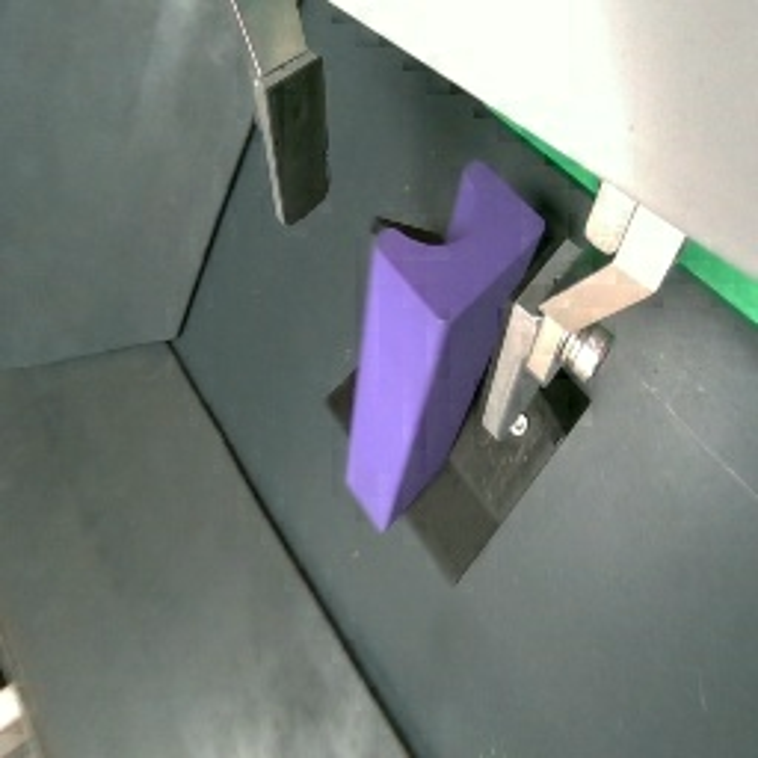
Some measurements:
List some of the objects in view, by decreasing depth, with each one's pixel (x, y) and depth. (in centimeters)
- purple plastic block: [433, 312]; 14.7 cm
- metal bracket: [288, 96]; 13.8 cm

